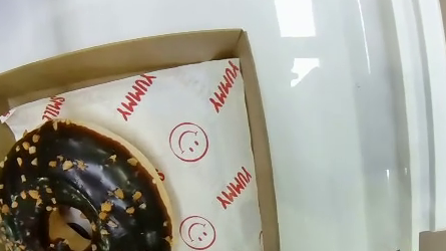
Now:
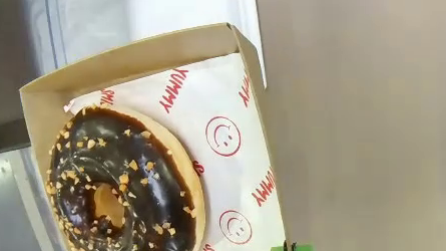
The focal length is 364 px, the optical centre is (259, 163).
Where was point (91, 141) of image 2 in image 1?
moved
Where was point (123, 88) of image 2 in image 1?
moved
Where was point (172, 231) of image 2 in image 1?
moved
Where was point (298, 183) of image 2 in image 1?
out of view
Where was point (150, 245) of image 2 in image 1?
moved
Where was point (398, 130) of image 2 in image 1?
out of view
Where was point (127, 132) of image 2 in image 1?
moved
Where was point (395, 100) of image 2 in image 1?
out of view
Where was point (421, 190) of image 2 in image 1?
out of view
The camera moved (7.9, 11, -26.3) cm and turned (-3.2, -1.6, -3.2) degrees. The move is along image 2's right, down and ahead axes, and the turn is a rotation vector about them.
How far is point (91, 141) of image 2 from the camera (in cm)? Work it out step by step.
Match in image 1: it moved, so can't triangulate
Depth ≈ 14.5 cm
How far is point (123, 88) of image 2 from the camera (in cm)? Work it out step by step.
Match in image 1: it moved, so can't triangulate
Depth ≈ 16.1 cm
